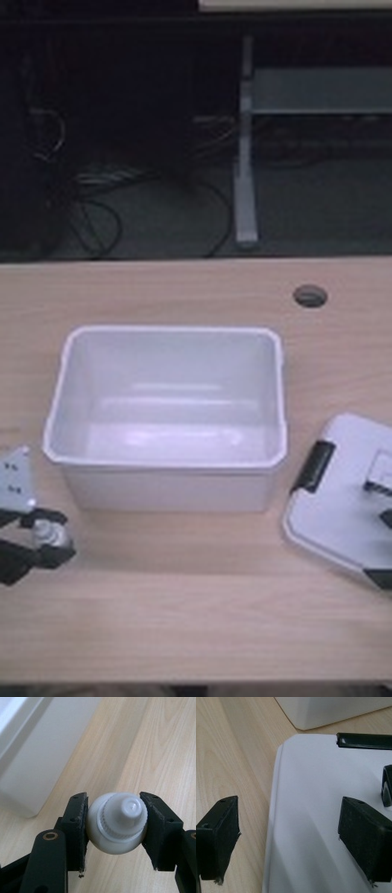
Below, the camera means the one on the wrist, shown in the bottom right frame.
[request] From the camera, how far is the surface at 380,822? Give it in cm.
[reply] 7.5
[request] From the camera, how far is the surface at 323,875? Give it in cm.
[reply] 11.8
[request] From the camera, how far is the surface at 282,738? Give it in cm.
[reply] 20.4
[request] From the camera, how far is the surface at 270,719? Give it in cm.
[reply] 21.7
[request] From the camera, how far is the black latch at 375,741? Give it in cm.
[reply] 17.1
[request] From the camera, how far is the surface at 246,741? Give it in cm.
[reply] 19.7
